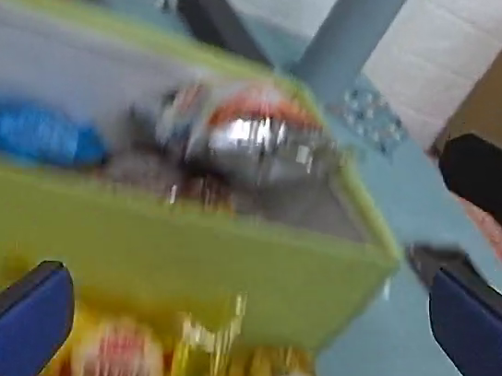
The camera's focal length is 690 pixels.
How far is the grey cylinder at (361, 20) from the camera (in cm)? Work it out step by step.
Physical size ≈ 5.8 cm
Edges: (334, 4), (384, 34)
Size in pixels = √((384 - 334)² + (34 - 4)²) = 58 px
Depth = focal length × physical size / size in pixels = 690 × 5.8 / 58 = 69.0 cm
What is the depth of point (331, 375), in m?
0.376
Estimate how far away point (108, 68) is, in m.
0.407
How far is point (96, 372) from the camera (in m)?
0.249
